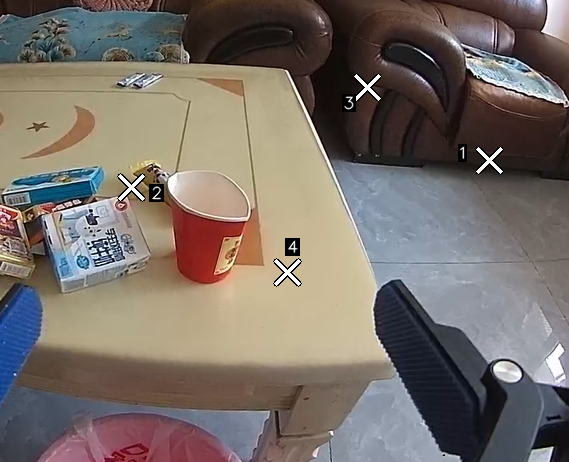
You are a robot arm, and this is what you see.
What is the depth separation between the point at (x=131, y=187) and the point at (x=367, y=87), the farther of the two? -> Around 92.1 cm, I think.
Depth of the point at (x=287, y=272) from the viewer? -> About 41.4 cm from the camera.
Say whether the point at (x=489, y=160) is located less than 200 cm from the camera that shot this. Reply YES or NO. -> YES
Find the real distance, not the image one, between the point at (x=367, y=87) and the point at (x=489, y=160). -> Around 66.0 cm.
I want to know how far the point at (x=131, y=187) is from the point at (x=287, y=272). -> roughly 22.2 cm
